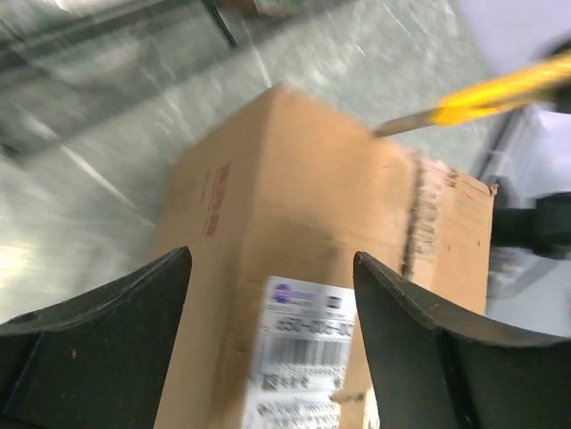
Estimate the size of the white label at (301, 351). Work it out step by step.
Actual size ~ 4.7 cm
Edges: (294, 391), (313, 283)
Size in the image = sqrt((313 - 294)**2 + (391 - 283)**2) = 110 px
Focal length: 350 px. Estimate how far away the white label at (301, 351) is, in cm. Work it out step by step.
Distance = focal length * actual size / size in the image = 350 * 4.7 / 110 = 15.0 cm
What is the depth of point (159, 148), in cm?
30.9
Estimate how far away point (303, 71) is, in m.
0.40
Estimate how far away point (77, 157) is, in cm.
27.5
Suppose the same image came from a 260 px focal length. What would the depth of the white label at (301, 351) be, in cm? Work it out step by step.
Distance = focal length * actual size / size in the image = 260 * 4.7 / 110 = 11.1 cm
